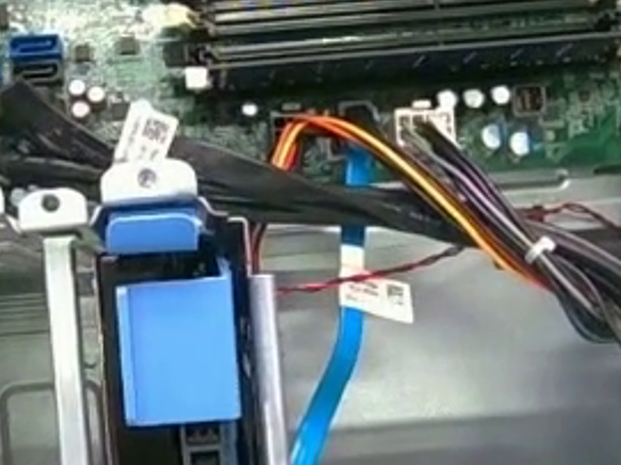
A string stretched from the disk near 175,422 to the drive cage near 12,445 would measure 16.6 cm.
The distance between the camera and the drive cage near 12,445 comes out to 30.4 cm.
Between pixel 422,301 and pixel 617,353, the distance is 7.3 cm.
Of the pair the disk near 175,422 and pixel 523,168, the one farther out is pixel 523,168.
The estimated depth of pixel 422,301 from the camera is 33.2 cm.
From where the picture was taken, pixel 615,136 is about 32.7 cm away.
In camera coordinates, pixel 617,353 has a depth of 33.9 cm.
Along the camera's viewing axis, pixel 79,101 is 29.8 cm out.
